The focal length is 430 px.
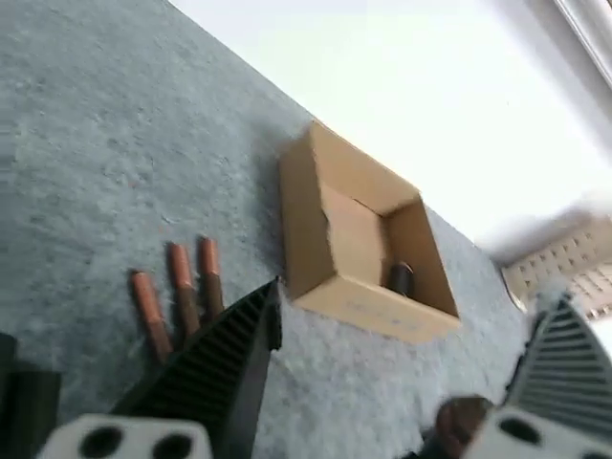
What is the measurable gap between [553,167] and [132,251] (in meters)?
0.525

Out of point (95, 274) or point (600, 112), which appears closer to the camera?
point (95, 274)

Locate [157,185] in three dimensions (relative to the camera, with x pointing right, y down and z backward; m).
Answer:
(-0.094, -0.029, -0.274)

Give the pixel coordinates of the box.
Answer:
(330,225)

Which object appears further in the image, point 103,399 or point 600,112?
point 600,112

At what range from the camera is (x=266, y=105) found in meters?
0.424

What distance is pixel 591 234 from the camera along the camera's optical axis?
0.606m

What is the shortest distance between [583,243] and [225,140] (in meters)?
0.534

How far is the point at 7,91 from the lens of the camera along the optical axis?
0.764 ft

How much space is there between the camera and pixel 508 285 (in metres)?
0.657

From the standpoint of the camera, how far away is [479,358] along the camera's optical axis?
0.459 m

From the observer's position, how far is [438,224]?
0.591 metres

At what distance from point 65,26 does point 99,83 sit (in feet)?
0.156

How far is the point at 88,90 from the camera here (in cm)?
27.4

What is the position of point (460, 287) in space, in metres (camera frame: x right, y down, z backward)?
(0.187, 0.068, -0.525)

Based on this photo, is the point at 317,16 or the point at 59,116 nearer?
the point at 59,116

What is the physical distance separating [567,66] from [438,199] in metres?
0.210

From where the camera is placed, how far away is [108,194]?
245 millimetres
